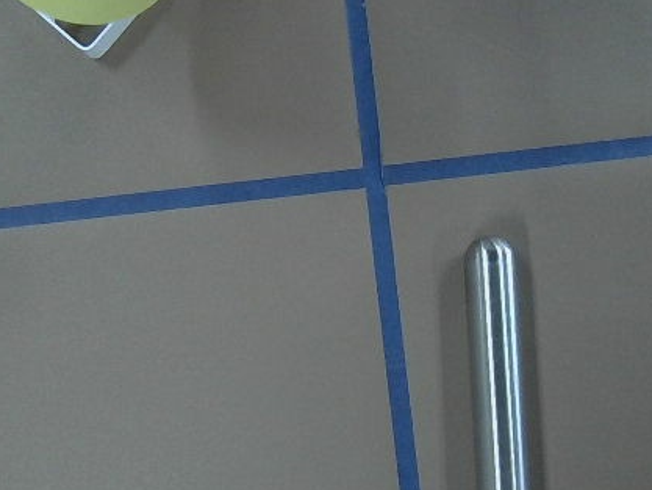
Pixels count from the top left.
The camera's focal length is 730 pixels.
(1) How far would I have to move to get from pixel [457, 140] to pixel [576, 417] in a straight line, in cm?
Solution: roughly 14.8 centimeters
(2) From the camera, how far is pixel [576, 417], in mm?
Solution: About 352 millimeters.
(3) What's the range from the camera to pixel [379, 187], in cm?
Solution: Its depth is about 35.8 centimeters.
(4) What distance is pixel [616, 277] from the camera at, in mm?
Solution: Looks like 355 millimeters.
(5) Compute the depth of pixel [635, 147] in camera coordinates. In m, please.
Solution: Close to 0.358 meters.
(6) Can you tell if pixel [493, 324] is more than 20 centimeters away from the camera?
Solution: Yep
